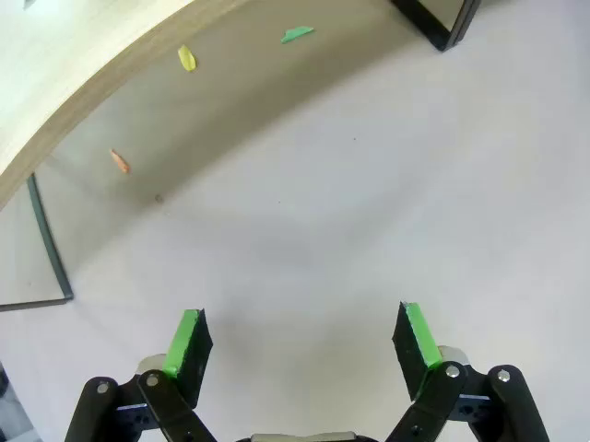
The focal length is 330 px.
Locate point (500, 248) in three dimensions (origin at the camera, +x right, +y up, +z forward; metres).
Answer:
(0.173, -0.016, 0.234)

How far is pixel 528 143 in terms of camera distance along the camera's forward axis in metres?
0.24

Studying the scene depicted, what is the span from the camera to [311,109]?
257mm

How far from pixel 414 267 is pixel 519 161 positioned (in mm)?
142

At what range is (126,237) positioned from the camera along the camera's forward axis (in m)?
0.25

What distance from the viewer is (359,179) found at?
9.75 inches

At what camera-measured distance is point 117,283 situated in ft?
0.80

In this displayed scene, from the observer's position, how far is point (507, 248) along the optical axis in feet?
0.77

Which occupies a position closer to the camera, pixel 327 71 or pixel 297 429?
pixel 297 429

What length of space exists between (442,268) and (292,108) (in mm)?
172

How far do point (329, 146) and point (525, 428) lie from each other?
22.5 cm

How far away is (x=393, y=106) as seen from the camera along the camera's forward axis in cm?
25.4

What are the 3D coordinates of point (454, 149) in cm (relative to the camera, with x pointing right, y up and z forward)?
(13.8, 6.5, 24.7)

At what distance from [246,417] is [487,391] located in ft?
0.63

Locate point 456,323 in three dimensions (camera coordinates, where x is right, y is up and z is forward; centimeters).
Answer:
(13.0, -7.3, 22.8)

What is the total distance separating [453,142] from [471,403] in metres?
0.22

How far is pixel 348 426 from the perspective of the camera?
22.0cm

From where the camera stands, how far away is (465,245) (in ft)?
0.78

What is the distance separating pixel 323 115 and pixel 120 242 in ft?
0.63
